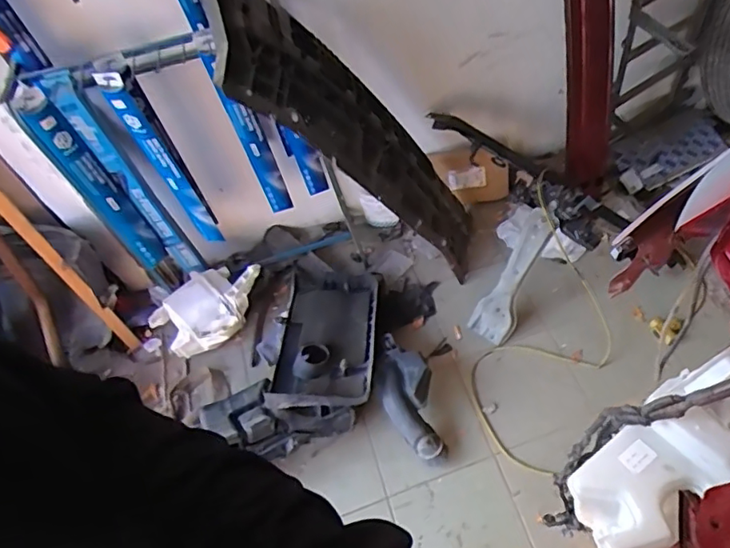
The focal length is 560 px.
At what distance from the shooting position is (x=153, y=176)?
1441 millimetres

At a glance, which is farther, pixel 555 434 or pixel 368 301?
pixel 368 301

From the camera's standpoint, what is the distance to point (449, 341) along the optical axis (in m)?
1.686

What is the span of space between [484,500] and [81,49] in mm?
1368

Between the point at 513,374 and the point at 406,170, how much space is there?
2.135 ft

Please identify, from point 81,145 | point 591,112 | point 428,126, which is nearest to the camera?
point 81,145

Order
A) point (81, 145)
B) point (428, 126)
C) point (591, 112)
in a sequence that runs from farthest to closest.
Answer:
point (428, 126), point (591, 112), point (81, 145)

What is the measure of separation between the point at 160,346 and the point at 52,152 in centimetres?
72.8

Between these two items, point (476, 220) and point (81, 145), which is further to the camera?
point (476, 220)

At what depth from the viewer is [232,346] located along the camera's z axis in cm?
180.8

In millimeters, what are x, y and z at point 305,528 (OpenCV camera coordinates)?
(-34, 152, 336)

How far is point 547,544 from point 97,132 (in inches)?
55.86

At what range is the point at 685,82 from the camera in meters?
1.915

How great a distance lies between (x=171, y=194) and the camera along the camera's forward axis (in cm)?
149.9

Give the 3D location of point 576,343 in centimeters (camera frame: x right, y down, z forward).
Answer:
(62.4, 20.6, 157.0)

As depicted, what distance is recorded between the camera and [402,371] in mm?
1504

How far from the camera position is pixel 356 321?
5.293 ft

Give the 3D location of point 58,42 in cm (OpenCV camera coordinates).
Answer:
(-61.7, -47.2, 126.0)

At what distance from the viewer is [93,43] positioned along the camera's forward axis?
49.34 inches

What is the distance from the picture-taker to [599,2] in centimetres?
139.1

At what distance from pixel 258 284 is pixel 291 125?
0.754m

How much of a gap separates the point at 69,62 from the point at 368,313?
3.012 ft
